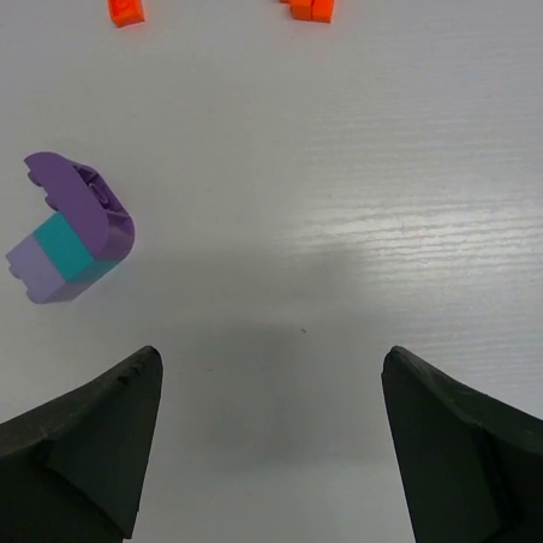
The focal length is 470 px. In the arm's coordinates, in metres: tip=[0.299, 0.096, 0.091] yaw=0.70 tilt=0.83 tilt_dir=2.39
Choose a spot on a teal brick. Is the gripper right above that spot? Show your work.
Teal brick: at (57, 238)
Where the gripper would land: (299, 324)
Gap right in the image ≈ -0.119 m
Gap up in the image ≈ 0.047 m
Image right, in the arm's axes = (cos(yaw), sin(yaw)) = (cos(0.70), sin(0.70)) = (0.765, 0.644)
Image up, in the arm's axes = (-sin(yaw), cos(yaw)) = (-0.644, 0.765)
Move = gap right × image right + gap up × image up = -0.119 × (0.765, 0.644) + 0.047 × (-0.644, 0.765) = (-0.121, -0.041) m
Target = tip + move = (0.299, 0.096) + (-0.121, -0.041) = (0.178, 0.055) m
Length of the move = √((-0.121)² + (-0.041)²) = 0.128 m
Lined up (within 0.02 m)? 0.128 ≥ 0.02, so no
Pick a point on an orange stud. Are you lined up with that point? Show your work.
Orange stud: at (120, 11)
Where the gripper would land: (299, 324)
Gap right in the image ≈ -0.093 m
Gap up in the image ≈ 0.170 m
Image right, in the arm's axes = (cos(yaw), sin(yaw)) = (cos(0.70), sin(0.70)) = (0.765, 0.644)
Image up, in the arm's axes = (-sin(yaw), cos(yaw)) = (-0.644, 0.765)
Move = gap right × image right + gap up × image up = -0.093 × (0.765, 0.644) + 0.170 × (-0.644, 0.765) = (-0.181, 0.070) m
Target = tip + move = (0.299, 0.096) + (-0.181, 0.070) = (0.118, 0.166) m
Length of the move = √((-0.181)² + 0.070²) = 0.194 m
Lined up (within 0.02 m)? 0.194 ≥ 0.02, so no
